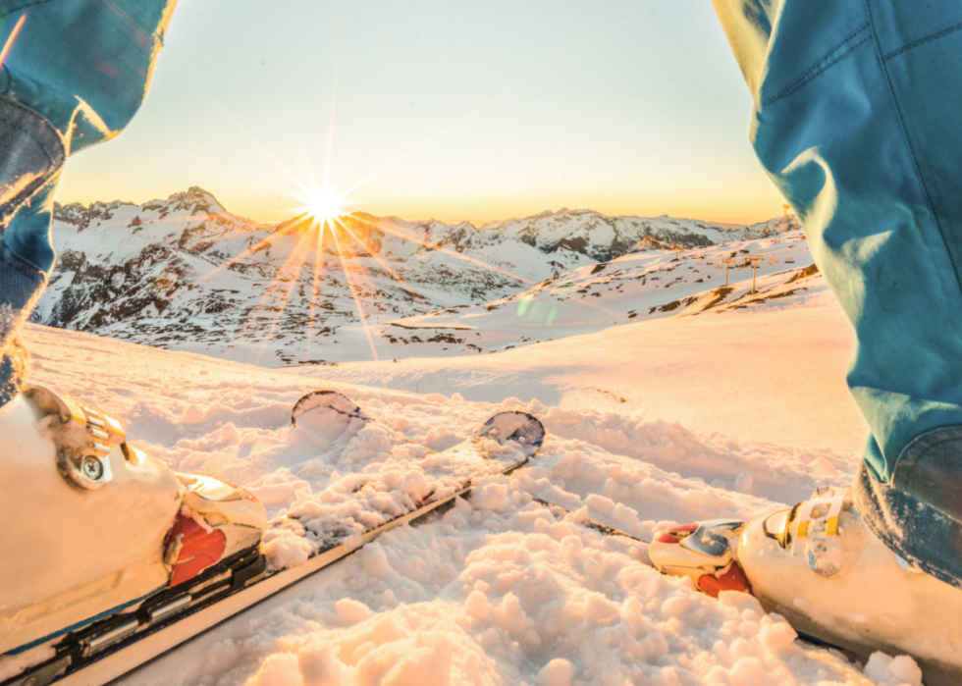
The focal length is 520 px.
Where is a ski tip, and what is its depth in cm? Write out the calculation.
Location: (326, 403)
Endpoints: (293, 404), (369, 417)
Apparent size = sqrt((369 - 293)**2 + (417 - 404)**2) = 77 px
Physical size ~ 11.3 cm
Depth = focal length * physical size / apparent size = 520 * 11.3 / 77 = 76.3 cm
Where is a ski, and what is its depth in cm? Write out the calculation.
Location: (704, 574)
Endpoints: (536, 498), (866, 657)
Apparent size = sqrt((866 - 536)**2 + (657 - 498)**2) = 366 px
Physical size ~ 50.8 cm
Depth = focal length * physical size / apparent size = 520 * 50.8 / 366 = 72.2 cm
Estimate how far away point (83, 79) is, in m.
0.701
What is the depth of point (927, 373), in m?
0.699
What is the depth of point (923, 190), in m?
0.696
